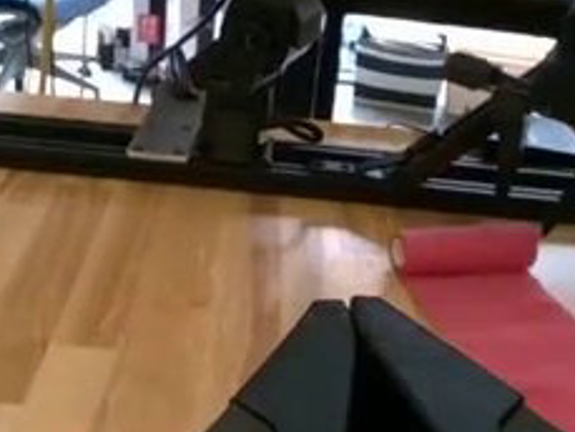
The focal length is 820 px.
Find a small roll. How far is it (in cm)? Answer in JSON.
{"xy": [488, 247], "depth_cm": 59.6}
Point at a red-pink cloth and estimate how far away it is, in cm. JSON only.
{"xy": [488, 305], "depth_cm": 56.0}
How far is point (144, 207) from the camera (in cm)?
64.7
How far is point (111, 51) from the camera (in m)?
3.437
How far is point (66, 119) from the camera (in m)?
0.742
